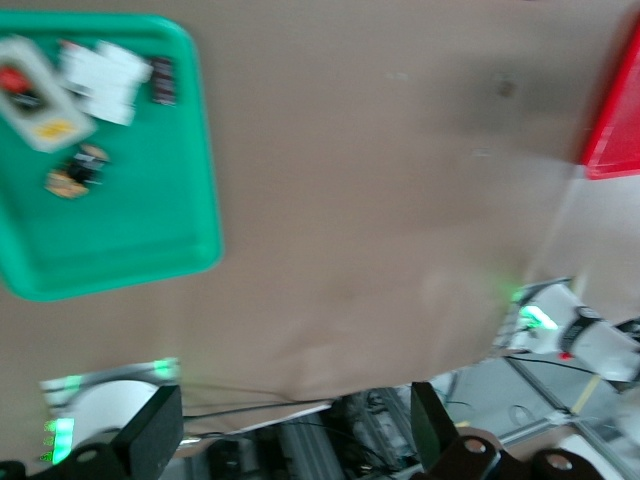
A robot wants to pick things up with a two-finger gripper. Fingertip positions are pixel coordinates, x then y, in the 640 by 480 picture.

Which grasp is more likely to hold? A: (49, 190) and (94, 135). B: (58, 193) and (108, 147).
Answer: B

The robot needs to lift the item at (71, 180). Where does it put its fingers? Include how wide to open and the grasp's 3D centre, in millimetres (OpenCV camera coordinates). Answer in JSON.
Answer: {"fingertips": [[44, 184], [119, 159]], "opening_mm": 88, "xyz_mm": [-293, -89, 469]}

